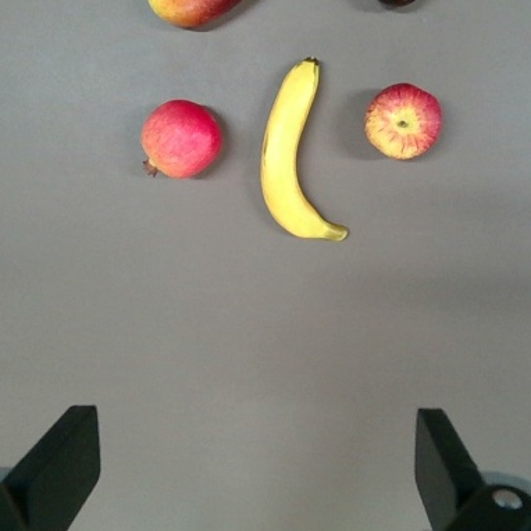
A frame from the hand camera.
To decrease the gap between the apple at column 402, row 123 and the banana by moving only the apple, do I sweep it right or left in the image? -> left
In an upside-down mirrored copy of this picture, flipped only top to bottom, which half holds the apple: left or right? -> right
